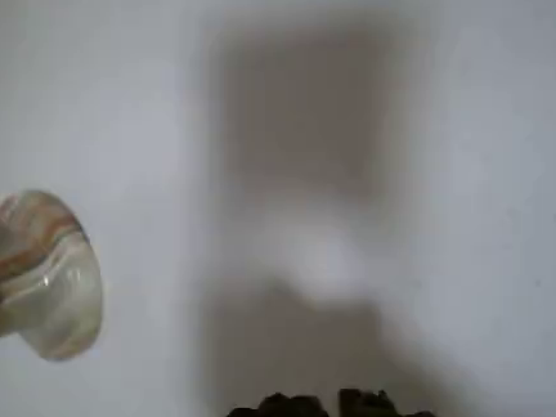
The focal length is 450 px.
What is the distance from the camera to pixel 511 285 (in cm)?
11.1

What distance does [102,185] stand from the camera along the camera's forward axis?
17.8 centimetres

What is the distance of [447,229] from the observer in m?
0.116

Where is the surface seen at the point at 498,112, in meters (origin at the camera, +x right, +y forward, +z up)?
(0.048, 0.105, 0.021)

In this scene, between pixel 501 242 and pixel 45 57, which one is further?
pixel 45 57

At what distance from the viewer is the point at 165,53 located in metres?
0.149

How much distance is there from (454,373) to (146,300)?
0.380 feet

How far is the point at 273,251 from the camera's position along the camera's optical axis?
14.3 centimetres

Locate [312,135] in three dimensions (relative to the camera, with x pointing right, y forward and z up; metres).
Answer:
(0.009, 0.128, 0.020)

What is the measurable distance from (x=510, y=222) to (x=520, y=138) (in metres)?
0.019

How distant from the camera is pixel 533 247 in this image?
0.352 feet

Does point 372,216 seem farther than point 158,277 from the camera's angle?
No

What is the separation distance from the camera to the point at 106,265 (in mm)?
188

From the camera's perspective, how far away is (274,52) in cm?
12.9

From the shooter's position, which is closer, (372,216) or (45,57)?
(372,216)

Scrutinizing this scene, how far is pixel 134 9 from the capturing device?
151 mm

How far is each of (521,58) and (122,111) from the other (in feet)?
0.414

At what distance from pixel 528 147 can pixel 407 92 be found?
2.9cm

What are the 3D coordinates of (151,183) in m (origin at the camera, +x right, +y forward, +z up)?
(-0.048, 0.164, 0.009)

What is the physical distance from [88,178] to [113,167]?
0.059 ft
